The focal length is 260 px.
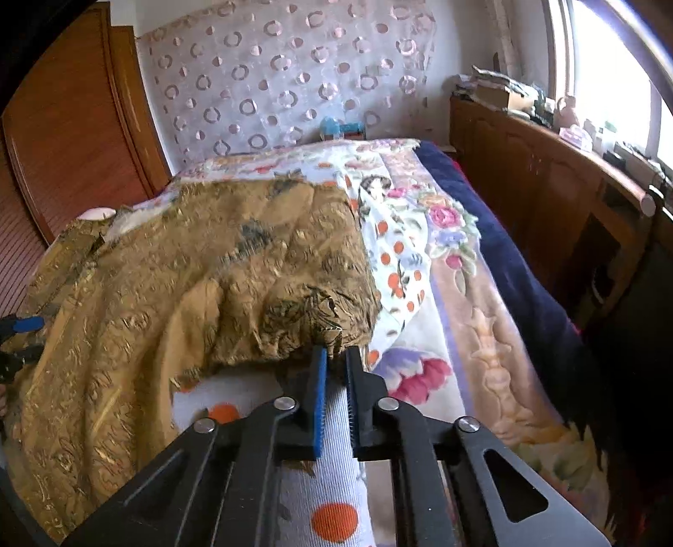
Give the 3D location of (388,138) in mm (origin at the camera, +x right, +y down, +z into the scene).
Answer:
(402, -1071, 1833)

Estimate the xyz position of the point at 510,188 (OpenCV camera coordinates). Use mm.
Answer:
(946, -478, 1143)

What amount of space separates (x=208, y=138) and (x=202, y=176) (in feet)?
3.13

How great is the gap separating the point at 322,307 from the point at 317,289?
1.6 centimetres

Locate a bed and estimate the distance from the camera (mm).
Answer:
[472,303], 477 mm

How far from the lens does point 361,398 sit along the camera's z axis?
8.4 centimetres

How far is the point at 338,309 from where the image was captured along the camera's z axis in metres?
0.16

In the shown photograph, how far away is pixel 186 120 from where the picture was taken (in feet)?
5.40

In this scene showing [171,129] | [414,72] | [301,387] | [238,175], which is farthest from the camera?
[171,129]

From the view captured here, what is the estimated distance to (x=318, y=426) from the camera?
0.229 feet

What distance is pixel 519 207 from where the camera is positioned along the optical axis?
1097mm

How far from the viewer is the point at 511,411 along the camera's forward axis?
0.31 meters

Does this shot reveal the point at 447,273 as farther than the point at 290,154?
No

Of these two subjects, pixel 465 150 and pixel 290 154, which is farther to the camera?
pixel 465 150

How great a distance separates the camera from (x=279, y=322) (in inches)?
6.11

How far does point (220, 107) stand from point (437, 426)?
2.29 m

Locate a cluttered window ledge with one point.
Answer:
(590, 138)

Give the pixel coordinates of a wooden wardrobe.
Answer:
(70, 138)

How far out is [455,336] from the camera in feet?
1.40

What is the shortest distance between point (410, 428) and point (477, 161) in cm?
183.6
